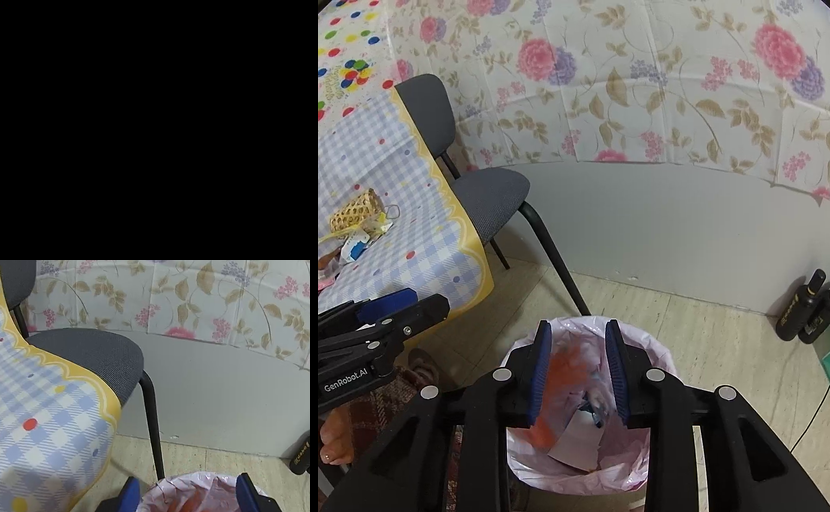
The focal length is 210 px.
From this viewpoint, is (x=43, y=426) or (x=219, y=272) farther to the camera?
(x=219, y=272)

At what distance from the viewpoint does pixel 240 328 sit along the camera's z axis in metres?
0.499

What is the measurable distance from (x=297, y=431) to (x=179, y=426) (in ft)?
1.450

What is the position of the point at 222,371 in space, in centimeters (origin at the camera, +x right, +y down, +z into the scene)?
(18.9, -4.6, 57.4)

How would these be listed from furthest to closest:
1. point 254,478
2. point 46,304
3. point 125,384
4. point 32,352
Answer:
point 254,478, point 46,304, point 32,352, point 125,384

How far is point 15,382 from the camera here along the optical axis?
0.804 feet

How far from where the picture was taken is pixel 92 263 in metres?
0.477

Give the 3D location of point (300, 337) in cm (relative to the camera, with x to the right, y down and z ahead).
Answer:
(38.3, -15.5, 46.4)

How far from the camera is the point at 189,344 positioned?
1.818ft

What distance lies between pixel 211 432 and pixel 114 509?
0.668m

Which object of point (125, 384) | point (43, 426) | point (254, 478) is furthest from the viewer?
point (254, 478)

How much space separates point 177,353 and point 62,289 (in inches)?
15.38

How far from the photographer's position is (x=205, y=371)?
1.929 feet

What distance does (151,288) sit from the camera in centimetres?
49.0

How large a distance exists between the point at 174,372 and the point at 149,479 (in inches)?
13.94

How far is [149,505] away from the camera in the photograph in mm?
298

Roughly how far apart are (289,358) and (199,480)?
42.7 centimetres

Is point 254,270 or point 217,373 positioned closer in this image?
point 254,270

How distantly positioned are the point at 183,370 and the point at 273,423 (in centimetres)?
36.5

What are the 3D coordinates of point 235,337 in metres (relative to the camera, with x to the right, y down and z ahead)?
(0.206, -0.136, 0.515)

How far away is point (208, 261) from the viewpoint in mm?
430

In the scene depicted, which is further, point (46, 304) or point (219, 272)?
point (46, 304)

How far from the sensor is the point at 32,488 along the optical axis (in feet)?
0.468
